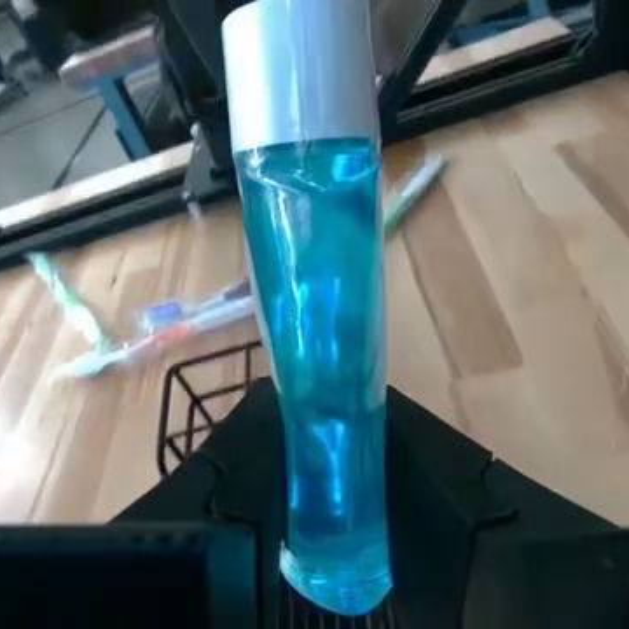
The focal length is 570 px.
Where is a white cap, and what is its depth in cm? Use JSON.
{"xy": [303, 74], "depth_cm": 7.4}
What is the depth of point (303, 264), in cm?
7.6
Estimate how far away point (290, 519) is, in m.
0.085
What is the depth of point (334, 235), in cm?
7.5
